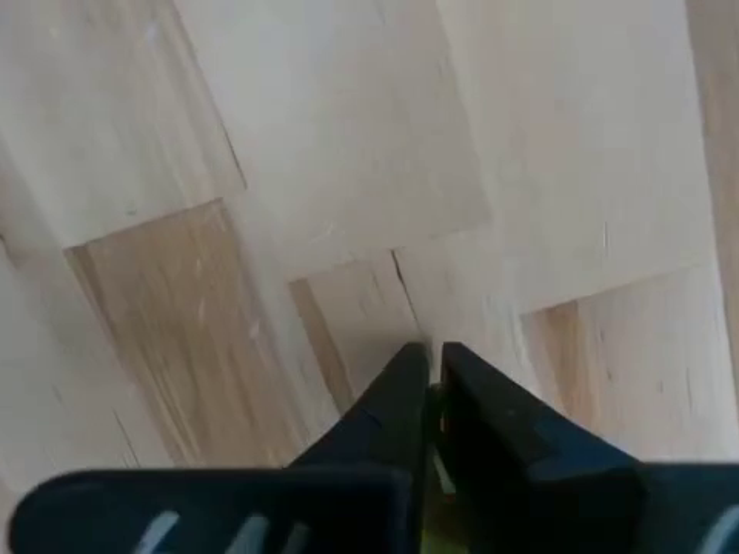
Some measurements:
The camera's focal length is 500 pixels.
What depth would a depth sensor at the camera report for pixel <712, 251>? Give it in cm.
10.5

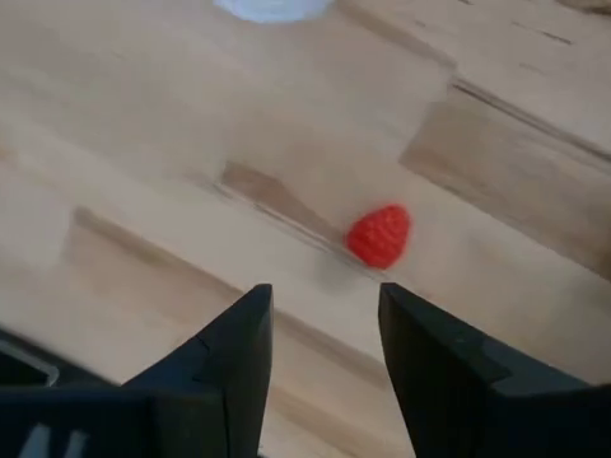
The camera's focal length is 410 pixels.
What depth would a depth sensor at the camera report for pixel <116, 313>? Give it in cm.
21.7

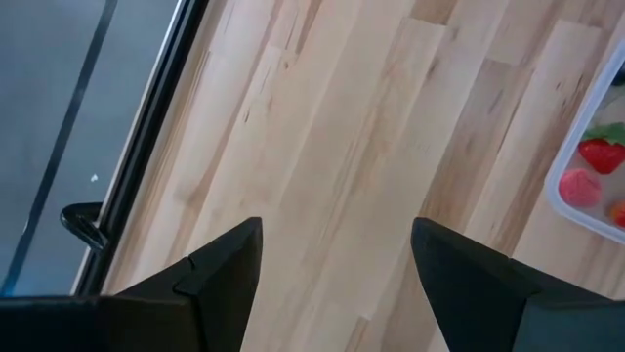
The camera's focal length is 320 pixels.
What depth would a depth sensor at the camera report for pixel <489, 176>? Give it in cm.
29.2

